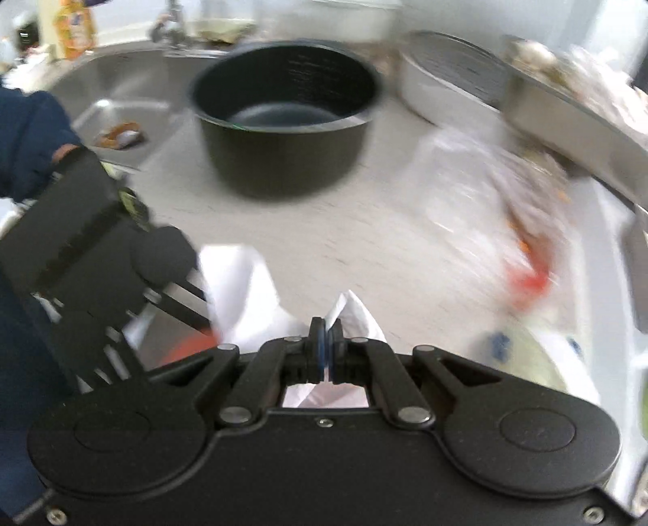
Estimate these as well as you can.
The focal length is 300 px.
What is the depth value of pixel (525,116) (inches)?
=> It's about 10.0 in away.
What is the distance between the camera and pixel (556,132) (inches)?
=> Its depth is about 9.5 in.
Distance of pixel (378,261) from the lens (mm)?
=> 295 mm or so.
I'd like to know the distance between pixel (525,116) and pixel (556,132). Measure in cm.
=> Just about 4.1 cm.
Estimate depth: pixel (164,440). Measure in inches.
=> 1.7 in.
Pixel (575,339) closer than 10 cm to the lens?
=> No
